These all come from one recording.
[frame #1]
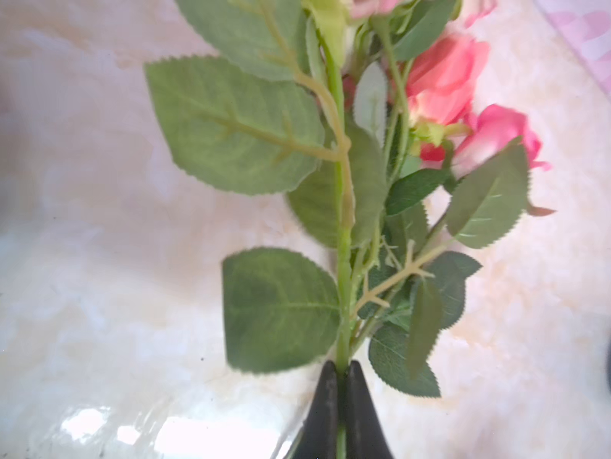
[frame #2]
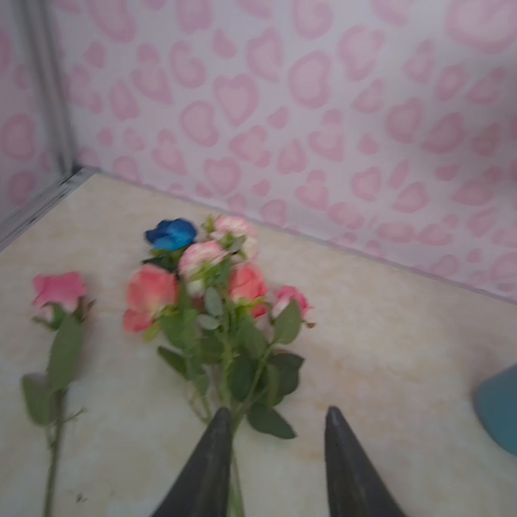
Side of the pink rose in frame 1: right.
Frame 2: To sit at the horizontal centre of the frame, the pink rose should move right.
